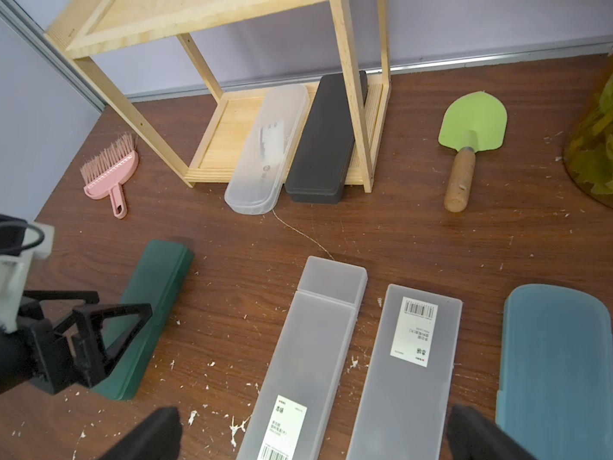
Tell me whether the hand should shift up or down, as the wrist camera sees it, to point at the green trowel at (475,121).

up

What is the projected distance from the fingertips to the black case at (317,176) along the approach direction? Spell it out.

thirty-one centimetres

How far is the teal case at (159,275) from the end of the gripper fingers? Spell it out.

thirty-eight centimetres

